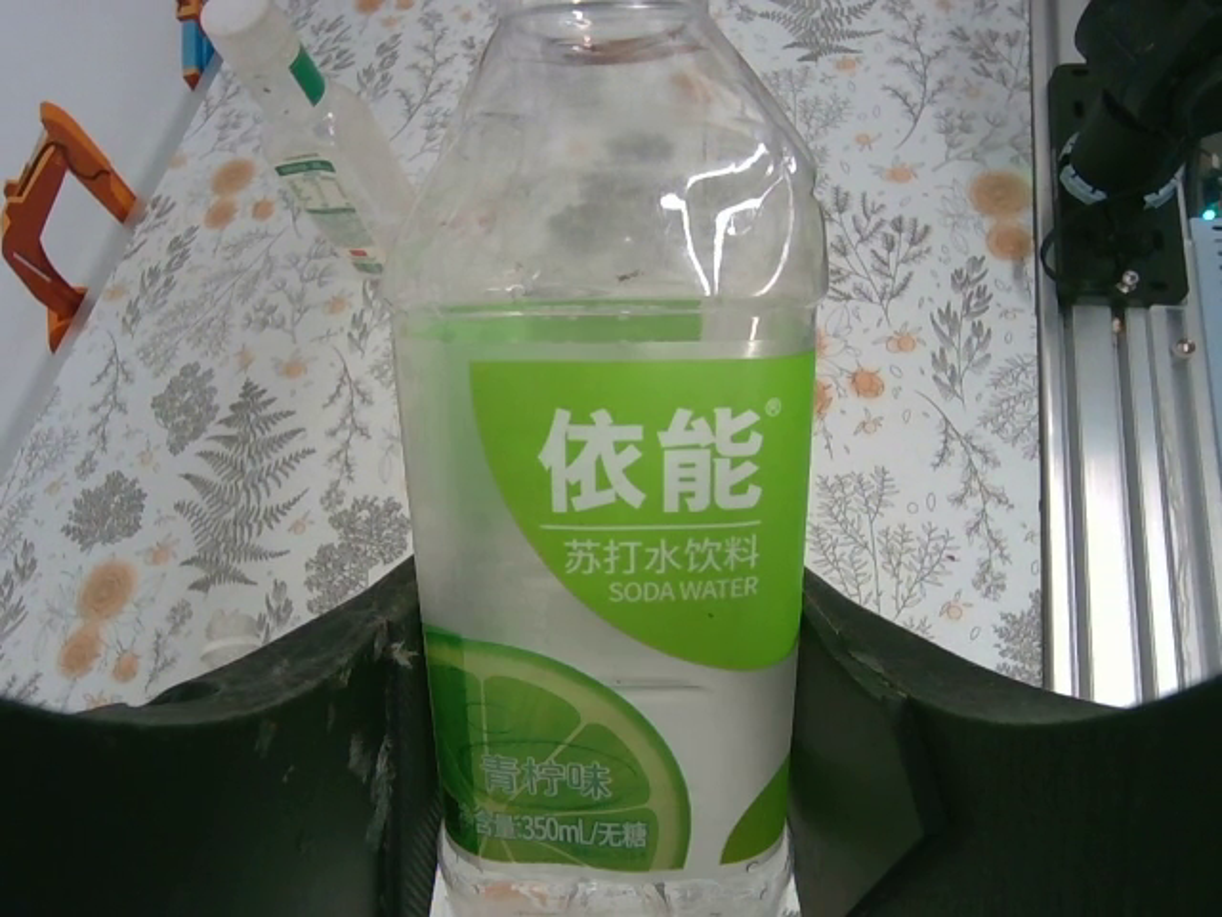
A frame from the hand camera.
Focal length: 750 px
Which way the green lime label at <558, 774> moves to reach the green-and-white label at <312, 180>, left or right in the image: left.
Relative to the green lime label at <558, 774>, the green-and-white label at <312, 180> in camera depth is farther.
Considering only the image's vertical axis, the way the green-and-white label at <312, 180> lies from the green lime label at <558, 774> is up.
